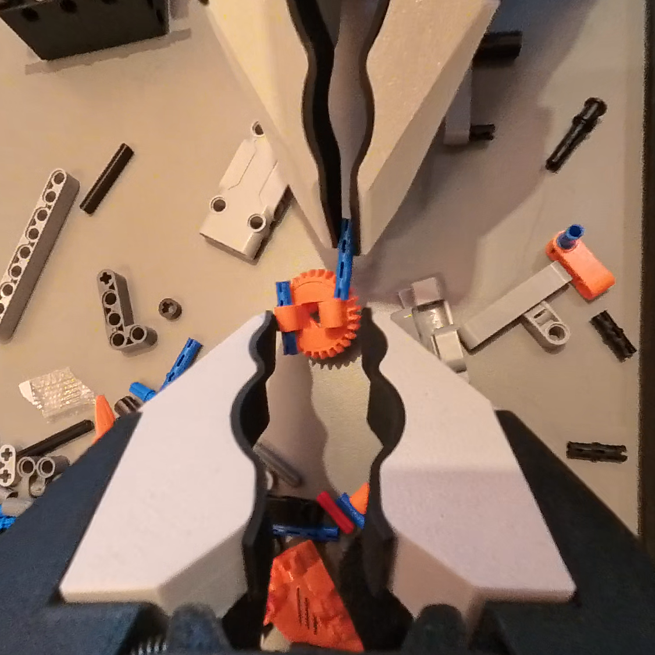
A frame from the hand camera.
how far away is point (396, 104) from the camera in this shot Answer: 10.9 centimeters
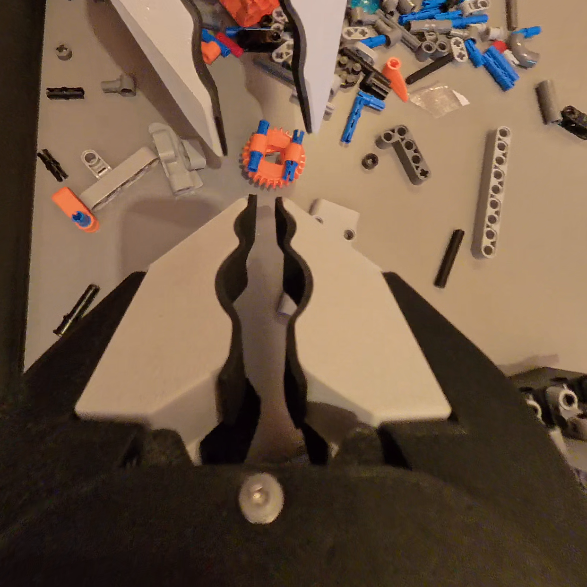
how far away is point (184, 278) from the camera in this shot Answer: 9.1 centimeters
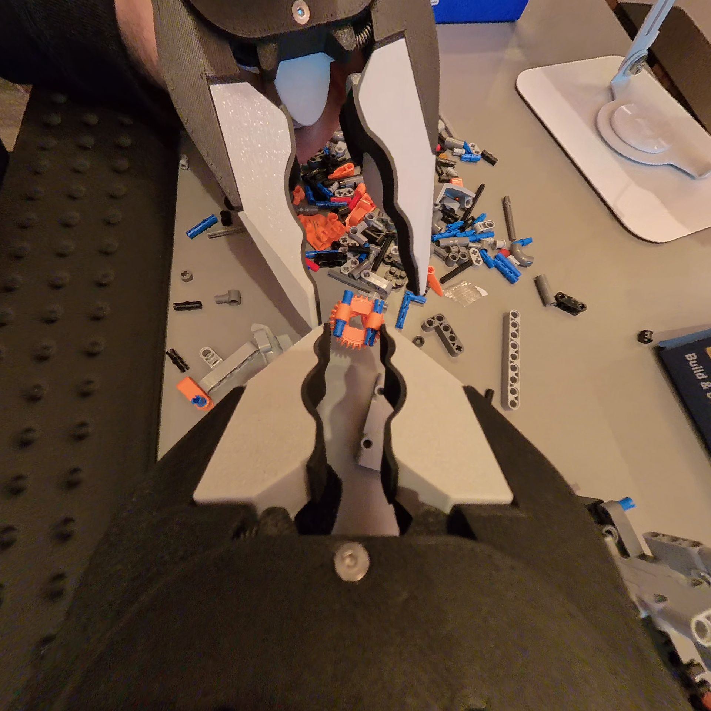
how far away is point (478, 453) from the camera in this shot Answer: 7.3 centimeters
